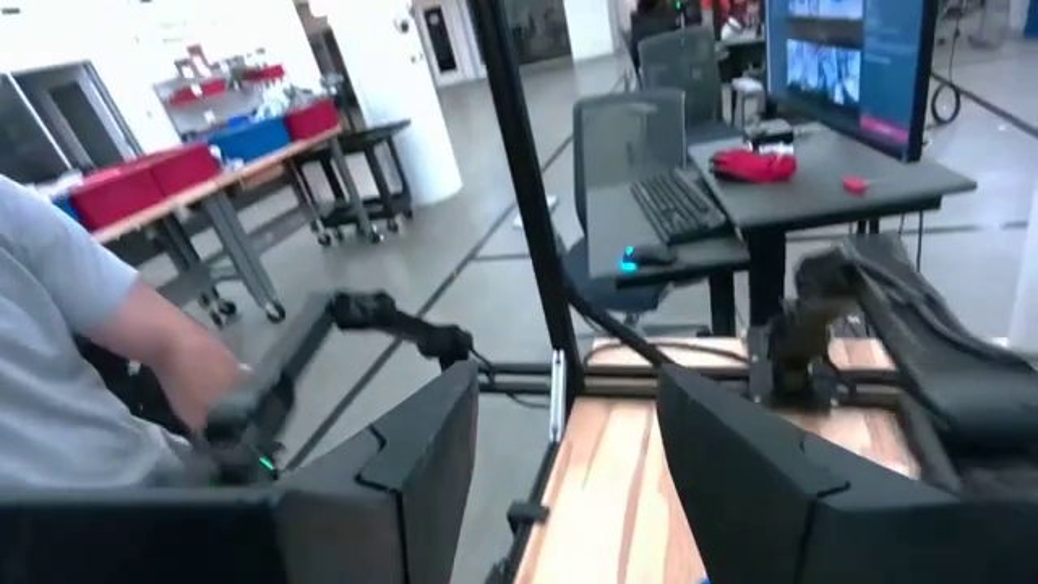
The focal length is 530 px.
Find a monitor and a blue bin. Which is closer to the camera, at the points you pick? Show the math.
Monitor: pixel (849, 46), depth ≈ 99.4 cm
Blue bin: pixel (247, 140), depth ≈ 343.9 cm
Compare the depths: 99.4 < 343.9
Closer to the camera: monitor
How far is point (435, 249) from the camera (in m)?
4.07
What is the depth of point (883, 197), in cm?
106.7
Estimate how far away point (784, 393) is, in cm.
84.4
